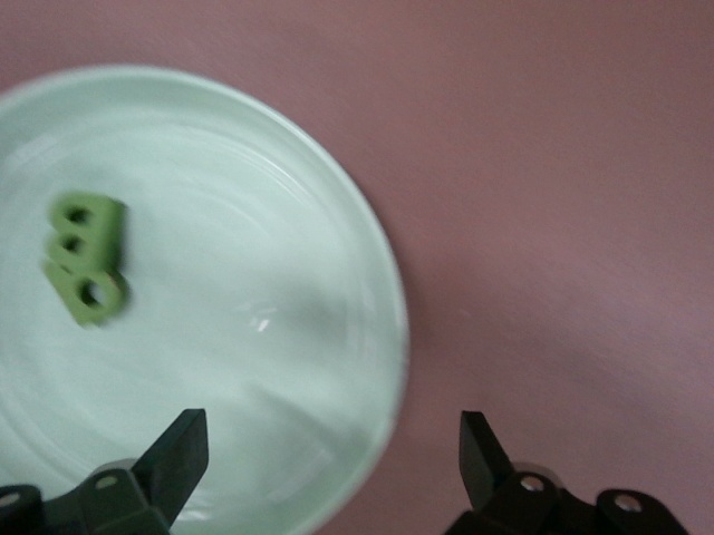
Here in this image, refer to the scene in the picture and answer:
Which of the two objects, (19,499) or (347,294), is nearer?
(19,499)

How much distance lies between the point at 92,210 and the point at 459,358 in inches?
6.44

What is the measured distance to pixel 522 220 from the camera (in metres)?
0.182

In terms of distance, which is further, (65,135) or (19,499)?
(65,135)

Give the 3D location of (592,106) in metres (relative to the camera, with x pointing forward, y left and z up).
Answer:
(0.175, -0.095, 0.068)

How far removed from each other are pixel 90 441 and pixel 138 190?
0.380 ft

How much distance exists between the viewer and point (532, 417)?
194 mm

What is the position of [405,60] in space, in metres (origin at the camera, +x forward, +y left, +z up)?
(0.174, -0.018, 0.086)

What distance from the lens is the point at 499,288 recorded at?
0.186 m

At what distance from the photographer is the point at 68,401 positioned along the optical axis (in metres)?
0.192

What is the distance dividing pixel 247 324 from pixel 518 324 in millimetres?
118

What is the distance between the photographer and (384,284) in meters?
0.164

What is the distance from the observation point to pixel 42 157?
0.170 metres

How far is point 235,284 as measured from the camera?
0.183m

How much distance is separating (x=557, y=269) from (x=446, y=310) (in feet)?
0.165

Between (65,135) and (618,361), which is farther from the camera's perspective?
(618,361)

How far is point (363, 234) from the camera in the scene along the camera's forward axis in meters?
0.164

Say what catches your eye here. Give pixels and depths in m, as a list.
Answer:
- green plate (258,256): 0.181 m
